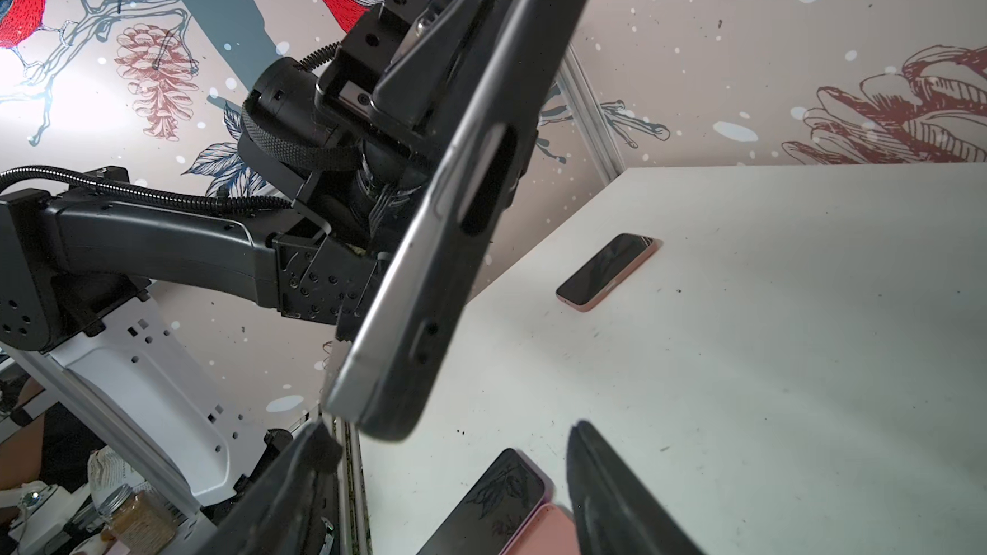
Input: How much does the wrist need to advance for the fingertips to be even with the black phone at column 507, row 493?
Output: 0.153 metres
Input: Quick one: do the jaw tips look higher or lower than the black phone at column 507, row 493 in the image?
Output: higher
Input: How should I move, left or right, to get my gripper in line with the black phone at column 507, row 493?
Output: right
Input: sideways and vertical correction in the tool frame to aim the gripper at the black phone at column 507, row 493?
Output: right by 0.060 metres, down by 0.294 metres
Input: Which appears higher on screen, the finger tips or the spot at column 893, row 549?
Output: the finger tips
